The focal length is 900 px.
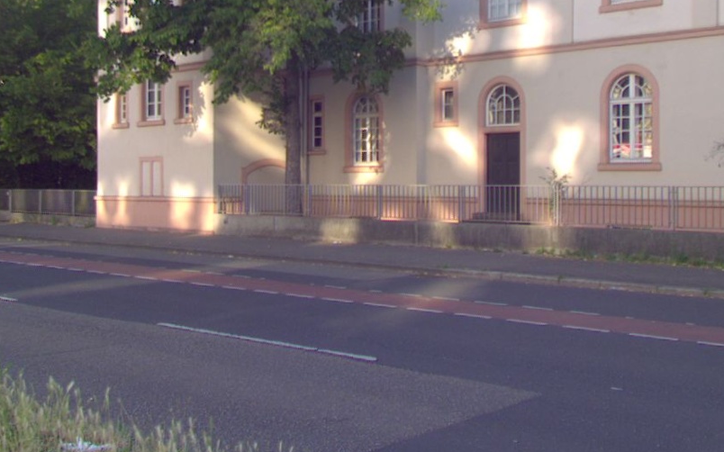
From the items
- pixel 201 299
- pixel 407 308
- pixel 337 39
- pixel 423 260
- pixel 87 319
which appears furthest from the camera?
pixel 337 39

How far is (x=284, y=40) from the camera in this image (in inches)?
774

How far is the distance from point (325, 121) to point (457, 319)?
17.4 metres

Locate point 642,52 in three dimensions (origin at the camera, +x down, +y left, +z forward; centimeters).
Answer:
(-398, -660, 2117)

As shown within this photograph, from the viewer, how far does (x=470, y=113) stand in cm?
2436

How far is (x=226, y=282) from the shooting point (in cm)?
1480

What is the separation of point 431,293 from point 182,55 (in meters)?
15.1

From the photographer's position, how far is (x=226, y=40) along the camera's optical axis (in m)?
21.7

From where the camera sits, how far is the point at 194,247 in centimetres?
2228

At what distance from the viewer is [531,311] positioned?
11434 mm

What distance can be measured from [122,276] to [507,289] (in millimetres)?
6541

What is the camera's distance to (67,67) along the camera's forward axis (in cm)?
3278

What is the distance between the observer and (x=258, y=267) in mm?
17767

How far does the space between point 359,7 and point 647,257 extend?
10461 mm

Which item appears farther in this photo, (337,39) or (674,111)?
(337,39)

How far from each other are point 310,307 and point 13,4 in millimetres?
28000

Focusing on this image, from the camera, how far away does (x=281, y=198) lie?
88.8ft

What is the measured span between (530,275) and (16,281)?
8454 mm

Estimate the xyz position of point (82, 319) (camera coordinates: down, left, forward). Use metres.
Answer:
(1.01, 3.13, 10.03)

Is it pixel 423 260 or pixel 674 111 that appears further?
pixel 674 111

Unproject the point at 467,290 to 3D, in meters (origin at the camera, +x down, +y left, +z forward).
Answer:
(0.95, -1.61, 13.91)

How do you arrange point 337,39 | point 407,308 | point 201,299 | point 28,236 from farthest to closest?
point 28,236 > point 337,39 > point 201,299 > point 407,308

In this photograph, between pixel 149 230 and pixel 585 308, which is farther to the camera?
pixel 149 230
